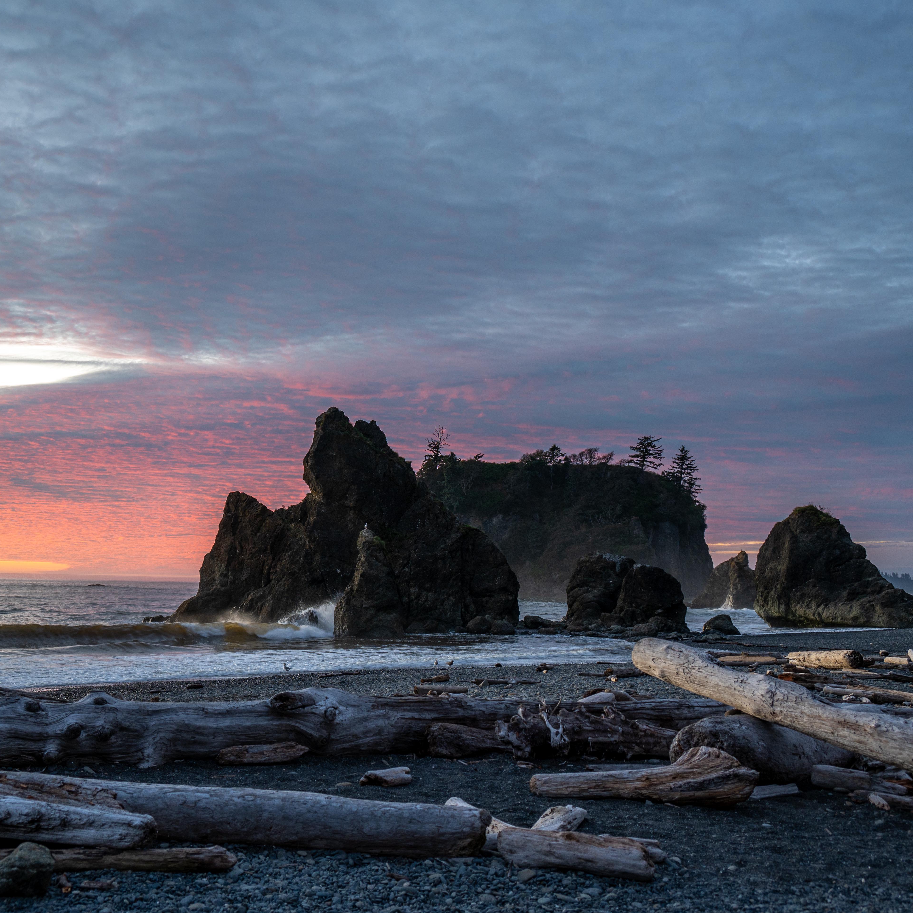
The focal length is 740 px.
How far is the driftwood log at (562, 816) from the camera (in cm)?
474.2
